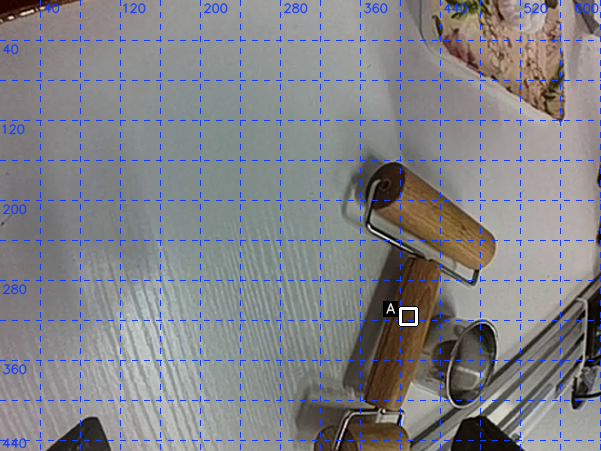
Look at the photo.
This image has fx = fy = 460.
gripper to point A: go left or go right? Right
